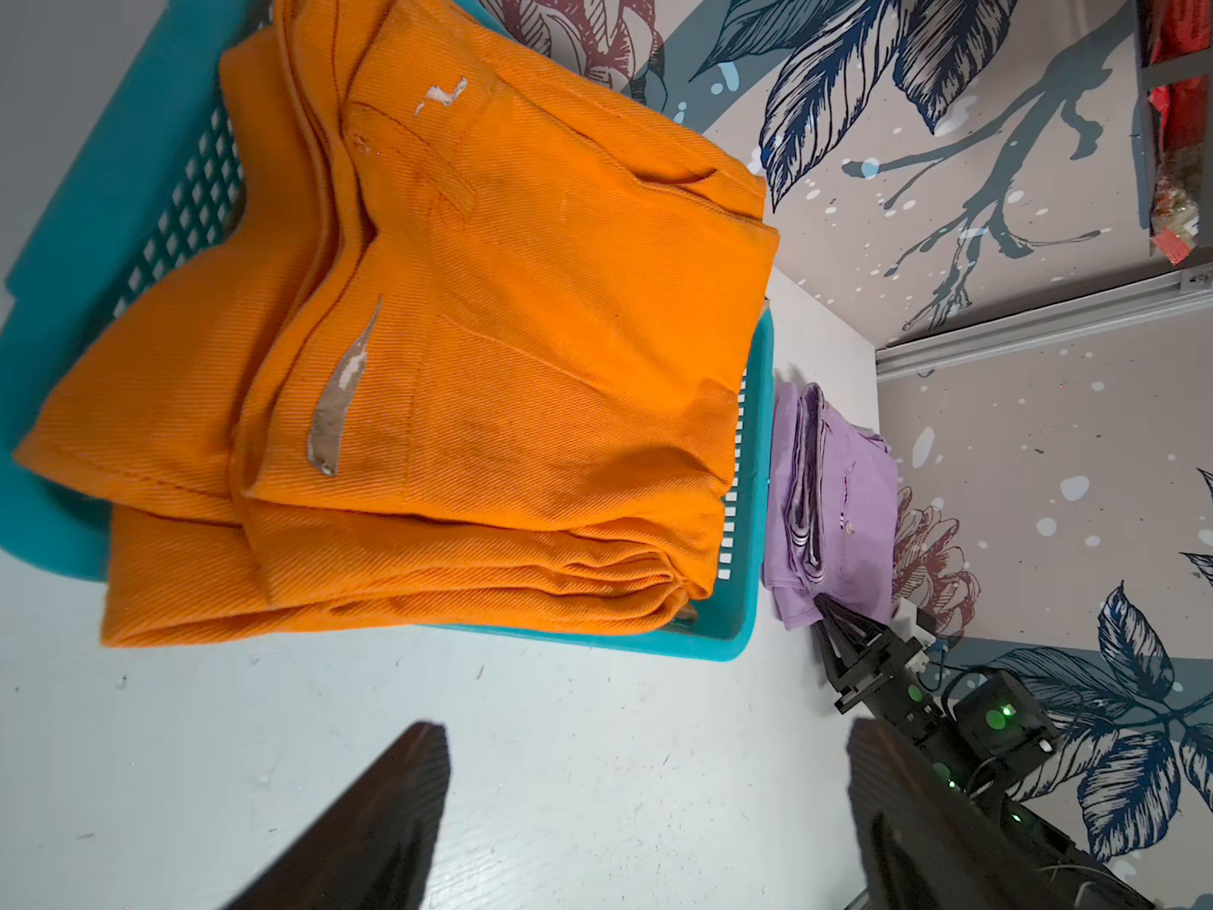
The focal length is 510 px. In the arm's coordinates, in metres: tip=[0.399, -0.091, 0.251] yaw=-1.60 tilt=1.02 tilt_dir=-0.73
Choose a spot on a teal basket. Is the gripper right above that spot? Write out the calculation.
Teal basket: pixel (147, 199)
Where the gripper would land: (306, 640)
Error right in the picture ≈ -0.085 m
Error up in the picture ≈ 0.133 m
Picture right, in the arm's axes = (cos(yaw), sin(yaw)) = (cos(-1.60), sin(-1.60)) = (-0.029, -1.000)
Picture up, in the arm's axes = (-sin(yaw), cos(yaw)) = (1.000, -0.029)
Move = error right × picture right + error up × picture up = -0.085 × (-0.029, -1.000) + 0.133 × (1.000, -0.029) = (0.135, 0.081) m
New position = tip + move = (0.399, -0.091) + (0.135, 0.081) = (0.534, -0.010) m
Distance to move = √(0.135² + 0.081²) = 0.157 m
Lined up (within 0.02 m)? 0.157 ≥ 0.02, so no
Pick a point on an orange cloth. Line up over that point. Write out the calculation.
Orange cloth: pixel (407, 415)
Where the gripper would land: (306, 640)
Error right in the picture ≈ -0.005 m (measured in the arm's xy plane; from this camera angle, the point appears right of the landing spot)
Error up in the picture ≈ 0.084 m
Picture right, in the arm's axes = (cos(yaw), sin(yaw)) = (cos(-1.60), sin(-1.60)) = (-0.029, -1.000)
Picture up, in the arm's axes = (-sin(yaw), cos(yaw)) = (1.000, -0.029)
Move = error right × picture right + error up × picture up = -0.005 × (-0.029, -1.000) + 0.084 × (1.000, -0.029) = (0.084, 0.003) m
New position = tip + move = (0.399, -0.091) + (0.084, 0.003) = (0.483, -0.088) m
Distance to move = √(0.084² + 0.003²) = 0.084 m
Lined up to begin with (within 0.02 m)? 0.084 ≥ 0.02, so no
